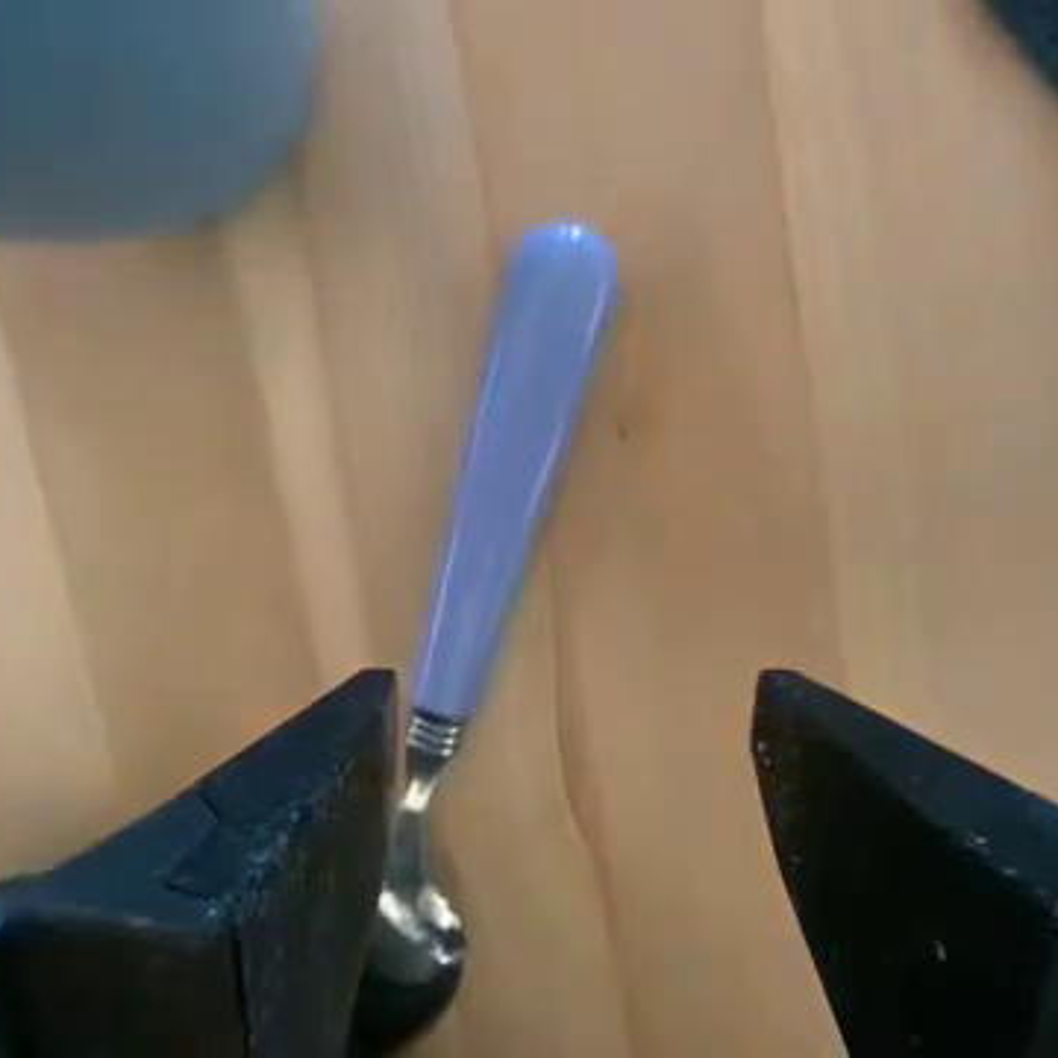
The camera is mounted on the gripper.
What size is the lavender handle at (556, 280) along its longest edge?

In real life, the lavender handle at (556, 280) is about 0.091 m long.

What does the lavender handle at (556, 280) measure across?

The lavender handle at (556, 280) is roughly 0.017 m across.

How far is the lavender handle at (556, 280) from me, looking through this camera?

The photo places the lavender handle at (556, 280) at a depth of 0.160 m.

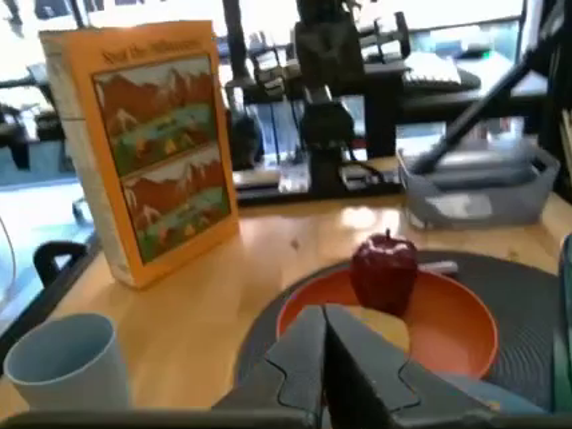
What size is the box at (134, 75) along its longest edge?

In real life, the box at (134, 75) is about 0.300 m long.

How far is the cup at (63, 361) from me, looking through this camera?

The photo places the cup at (63, 361) at a depth of 0.356 m.

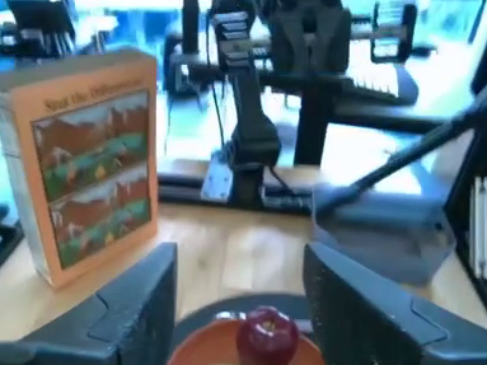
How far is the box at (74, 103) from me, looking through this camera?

The photo places the box at (74, 103) at a depth of 0.486 m.

